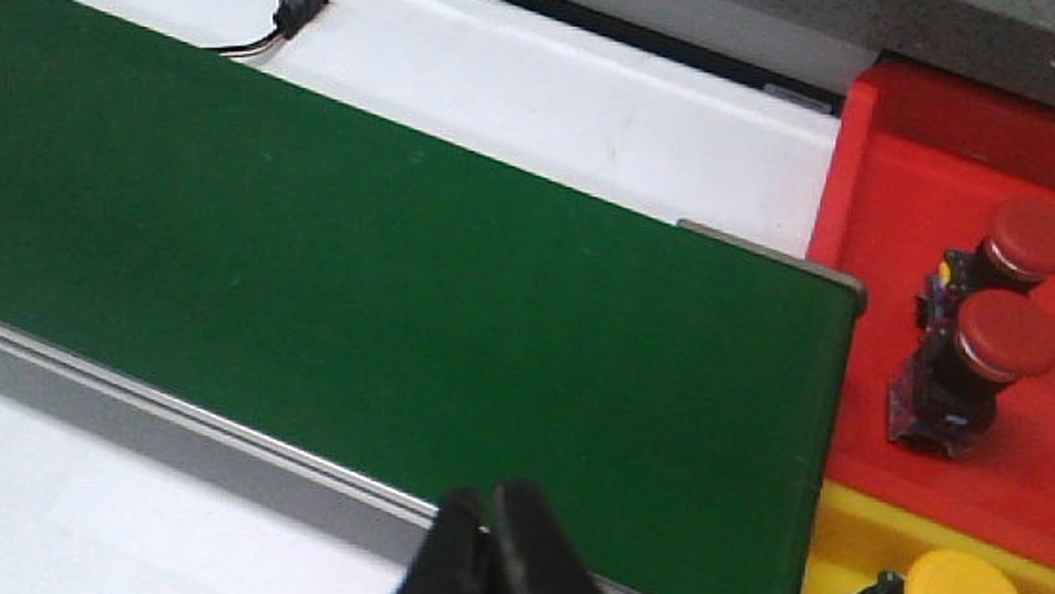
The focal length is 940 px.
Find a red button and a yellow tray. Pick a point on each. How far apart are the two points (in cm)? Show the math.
Red button: at (1010, 339), depth ≈ 35.4 cm
Yellow tray: at (865, 535), depth ≈ 36.6 cm
Difference across the image ≈ 9.1 cm
Depth difference = 36.6 - 35.4 = 1.2 cm
Distance = sqrt(difference across the image^2 + depth difference^2) = sqrt(9.1^2 + 1.2^2) = 9.2 cm
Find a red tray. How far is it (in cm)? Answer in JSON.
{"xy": [933, 148], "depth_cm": 50.6}
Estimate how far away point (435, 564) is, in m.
0.093
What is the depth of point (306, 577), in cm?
36.0
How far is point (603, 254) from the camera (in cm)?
37.0
